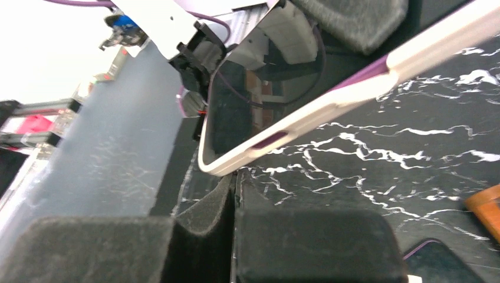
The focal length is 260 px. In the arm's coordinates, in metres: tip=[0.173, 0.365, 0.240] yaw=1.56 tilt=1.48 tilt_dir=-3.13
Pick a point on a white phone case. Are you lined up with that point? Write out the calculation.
White phone case: at (471, 25)
Where the gripper would land, going straight down: (237, 174)
Offset right in the image ≈ 0.084 m
Offset up in the image ≈ -0.021 m (measured parallel to the ground, though from here the point appears above the landing spot)
Image right, in the arm's axes = (cos(yaw), sin(yaw)) = (cos(1.56), sin(1.56)) = (0.011, 1.000)
Image up, in the arm's axes = (-sin(yaw), cos(yaw)) = (-1.000, 0.011)
Move = offset right × image right + offset up × image up = 0.084 × (0.011, 1.000) + (-0.021) × (-1.000, 0.011) = (0.022, 0.084) m
Target = tip + move = (0.173, 0.365) + (0.022, 0.084) = (0.195, 0.449) m
Distance to move = √(0.022² + 0.084²) = 0.087 m
Lined up (within 0.02 m)? 0.087 ≥ 0.02, so no
